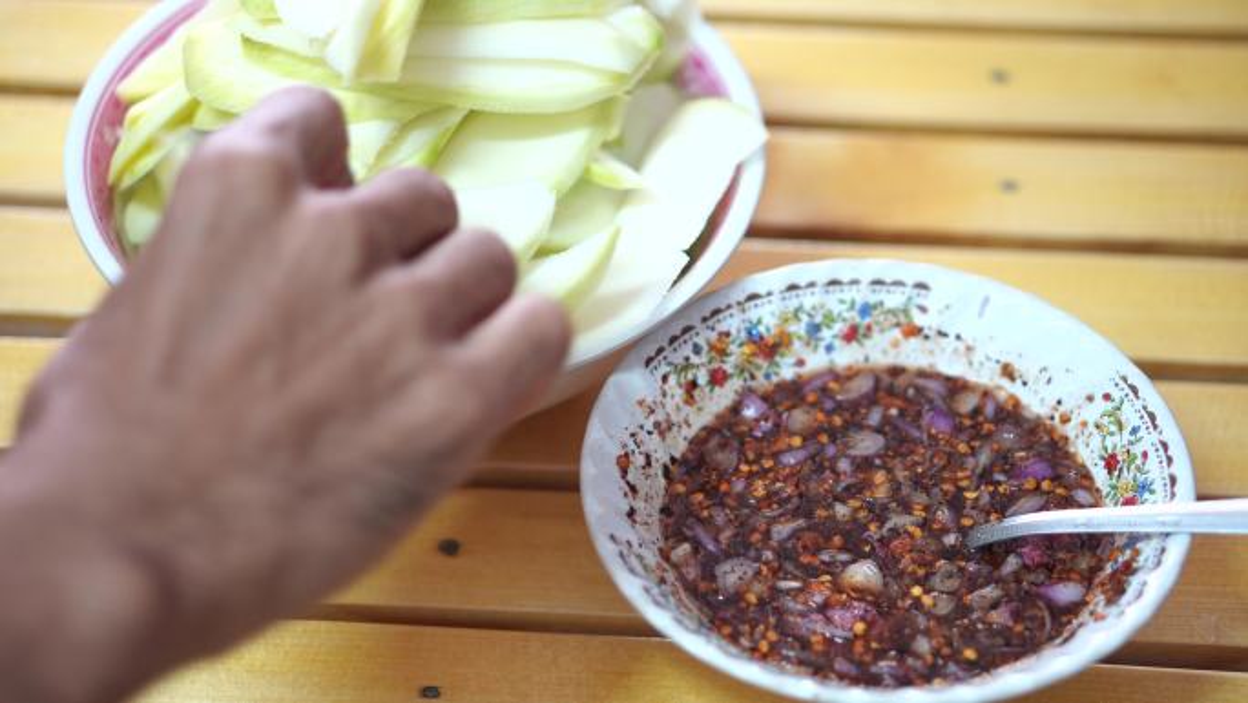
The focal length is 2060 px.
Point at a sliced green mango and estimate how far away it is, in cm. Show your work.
Location: (666, 216)
Opposite edges: (584, 353), (730, 103)
Apparent size = √((730 - 584)² + (353 - 103)²) = 290 px
Physical size ≈ 8.5 cm
Distance from the camera = focal length · physical size / apparent size = 2060 · 8.5 / 290 = 60.4 cm
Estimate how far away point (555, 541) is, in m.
0.585
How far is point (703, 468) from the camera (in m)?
0.577
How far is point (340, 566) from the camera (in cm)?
42.3
